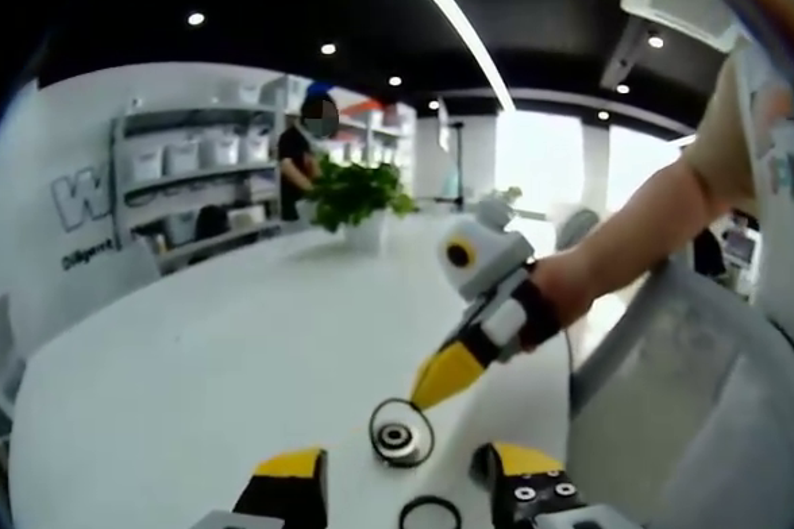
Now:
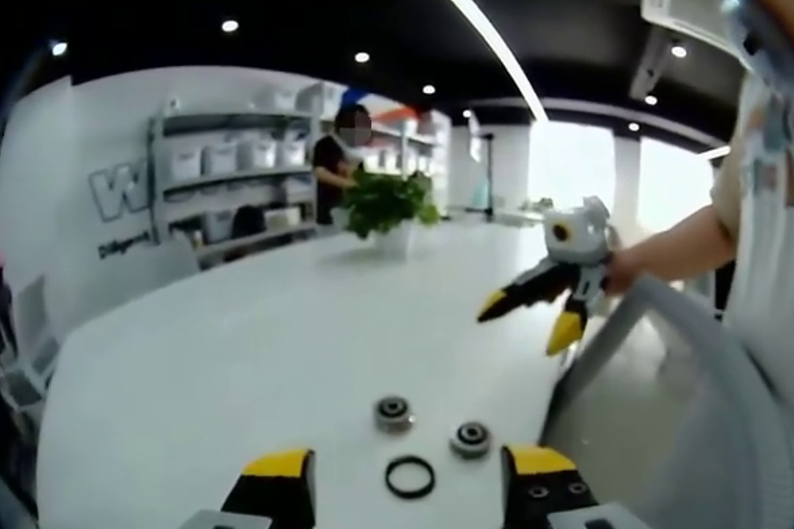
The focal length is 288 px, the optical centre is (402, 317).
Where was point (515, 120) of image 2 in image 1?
[482, 110]
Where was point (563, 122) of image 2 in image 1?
[531, 111]
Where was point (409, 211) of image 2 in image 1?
[381, 200]
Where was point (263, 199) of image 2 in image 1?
[227, 198]
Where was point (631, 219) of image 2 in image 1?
[602, 207]
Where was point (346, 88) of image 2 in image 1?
[310, 81]
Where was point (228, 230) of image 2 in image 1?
[192, 232]
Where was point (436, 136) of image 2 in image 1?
[402, 128]
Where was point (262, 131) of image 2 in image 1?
[225, 127]
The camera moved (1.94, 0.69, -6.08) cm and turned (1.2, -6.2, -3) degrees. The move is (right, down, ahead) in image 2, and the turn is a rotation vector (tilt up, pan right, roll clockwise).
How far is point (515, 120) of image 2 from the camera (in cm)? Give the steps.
Match in image 1: (482, 110)
Lens distortion: too large to triangulate
Estimated depth ≈ 395.9 cm
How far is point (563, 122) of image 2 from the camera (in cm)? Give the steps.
Match in image 1: (531, 111)
Lens distortion: too large to triangulate
Estimated depth ≈ 353.0 cm
